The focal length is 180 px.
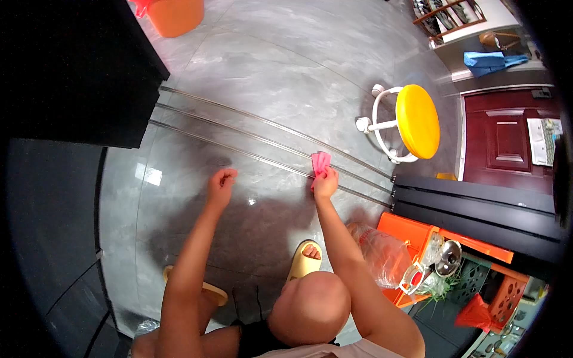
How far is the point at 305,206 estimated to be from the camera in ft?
2.01

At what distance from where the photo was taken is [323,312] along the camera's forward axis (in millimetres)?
216

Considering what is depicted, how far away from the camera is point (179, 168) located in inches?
18.93

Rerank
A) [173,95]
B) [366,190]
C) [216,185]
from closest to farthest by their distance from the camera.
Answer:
1. [216,185]
2. [173,95]
3. [366,190]

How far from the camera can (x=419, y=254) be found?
0.46 meters

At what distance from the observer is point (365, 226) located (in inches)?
23.24

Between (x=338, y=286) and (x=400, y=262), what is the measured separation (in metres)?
0.30

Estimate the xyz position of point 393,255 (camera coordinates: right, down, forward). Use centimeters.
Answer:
(30.2, 21.2, 42.1)

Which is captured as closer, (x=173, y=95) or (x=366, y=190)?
(x=173, y=95)

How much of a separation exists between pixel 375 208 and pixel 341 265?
40.4 centimetres

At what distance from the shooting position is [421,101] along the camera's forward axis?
0.44 m

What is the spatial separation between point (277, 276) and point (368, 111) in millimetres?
718

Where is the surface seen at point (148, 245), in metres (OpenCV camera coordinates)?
(-0.463, 0.216, 0.459)

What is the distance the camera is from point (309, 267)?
586mm

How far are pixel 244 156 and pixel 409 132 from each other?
508 mm

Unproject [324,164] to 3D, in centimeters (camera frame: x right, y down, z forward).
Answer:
(12.3, -5.1, 59.0)

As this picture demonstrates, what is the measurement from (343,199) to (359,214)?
105 mm

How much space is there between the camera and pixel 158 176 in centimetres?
46.4

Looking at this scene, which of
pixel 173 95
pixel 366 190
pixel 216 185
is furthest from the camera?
pixel 366 190

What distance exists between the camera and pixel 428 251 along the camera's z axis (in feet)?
1.62

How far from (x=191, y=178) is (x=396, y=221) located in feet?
2.60
